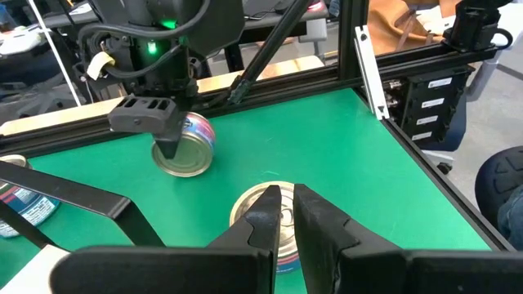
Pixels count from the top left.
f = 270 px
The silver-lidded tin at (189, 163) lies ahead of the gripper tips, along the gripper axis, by 23 cm.
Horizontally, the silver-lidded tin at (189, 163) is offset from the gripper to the left.
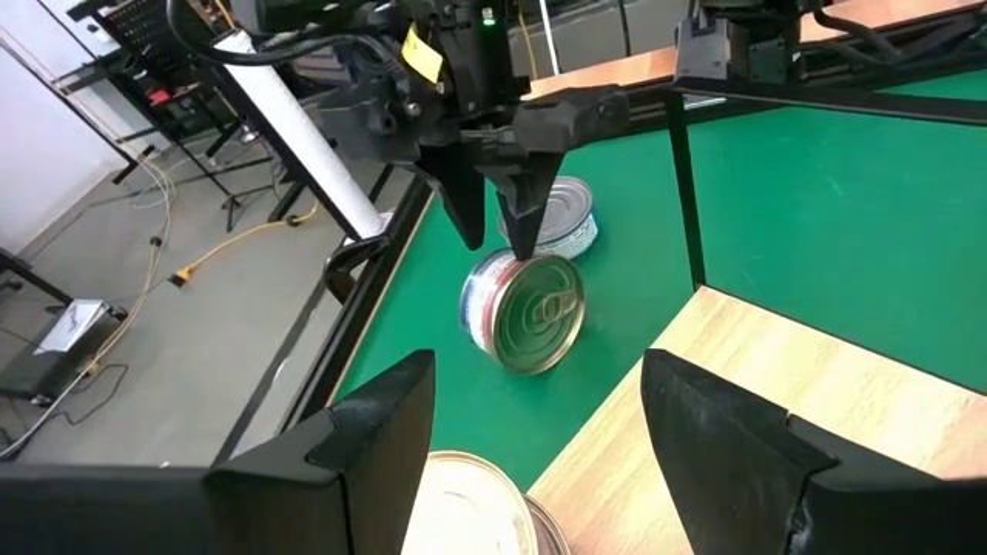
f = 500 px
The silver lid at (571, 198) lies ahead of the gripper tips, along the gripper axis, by 31 cm.
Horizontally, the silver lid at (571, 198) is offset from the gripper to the right.
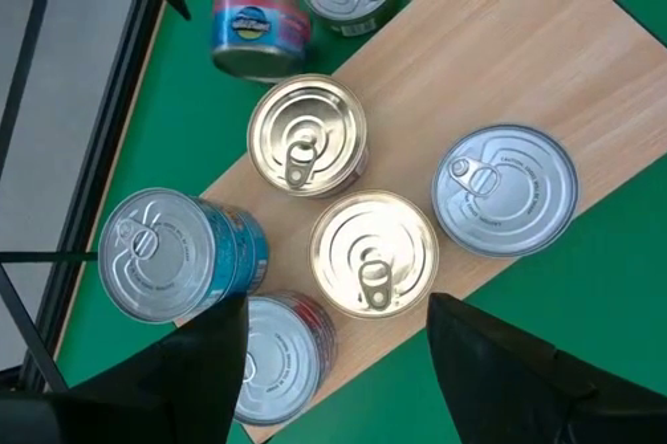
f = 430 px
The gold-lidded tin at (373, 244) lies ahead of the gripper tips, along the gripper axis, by 17 cm.
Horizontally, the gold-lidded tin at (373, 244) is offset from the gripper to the right.
